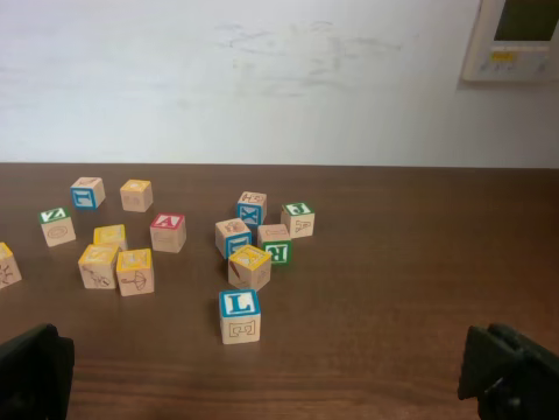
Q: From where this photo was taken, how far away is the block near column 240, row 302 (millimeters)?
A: Around 304 millimetres
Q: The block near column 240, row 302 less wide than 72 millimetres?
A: Yes
